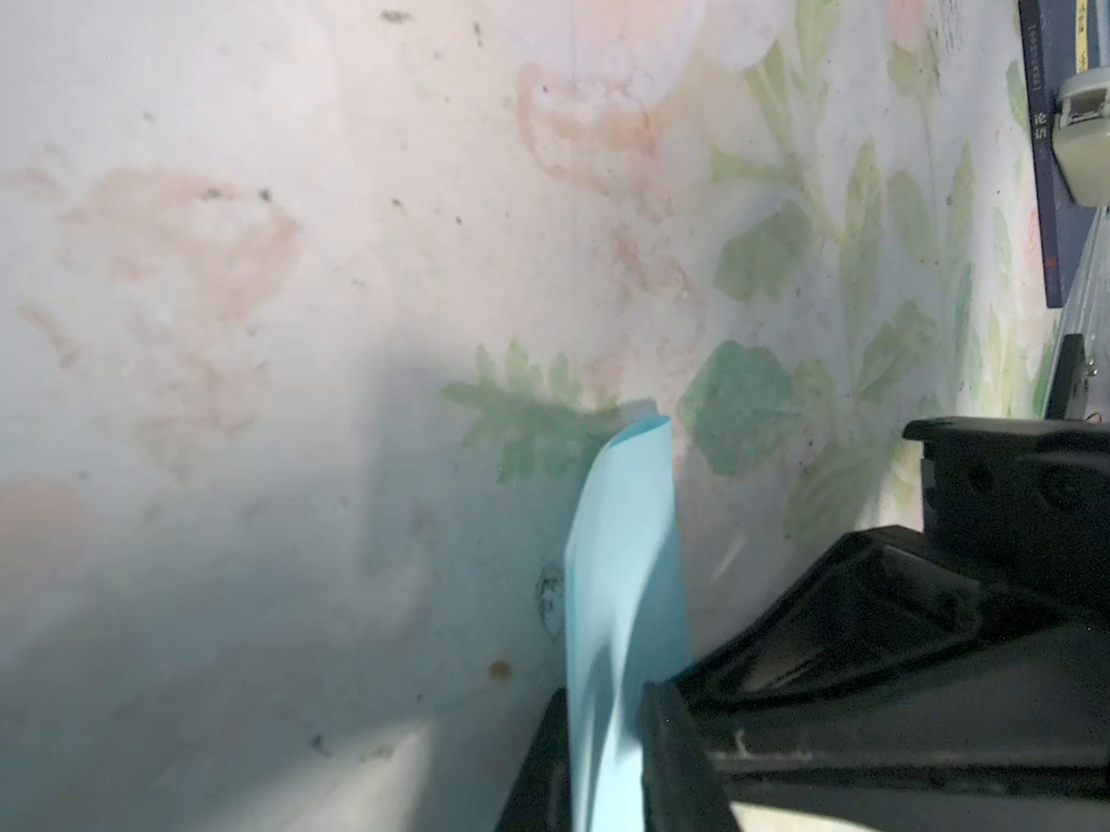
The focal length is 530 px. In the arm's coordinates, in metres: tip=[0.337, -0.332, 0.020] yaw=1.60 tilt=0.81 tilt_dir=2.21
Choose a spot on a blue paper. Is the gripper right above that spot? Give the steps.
Blue paper: at (623, 568)
Spot straight below the gripper: (614, 693)
Error right in the picture ≈ 0.003 m
Error up in the picture ≈ 0.020 m
Picture right, in the arm's axes = (cos(yaw), sin(yaw)) = (cos(1.60), sin(1.60)) = (-0.029, 1.000)
Picture up, in the arm's axes = (-sin(yaw), cos(yaw)) = (-1.000, -0.029)
Move = error right × picture right + error up × picture up = 0.003 × (-0.029, 1.000) + 0.020 × (-1.000, -0.029) = (-0.020, 0.002) m
Goal = tip + move = (0.337, -0.332) + (-0.020, 0.002) = (0.317, -0.330) m
Distance to move = √((-0.020)² + 0.002²) = 0.02010 m
Lined up (within 0.02 m)? 0.02010 ≥ 0.02, so no
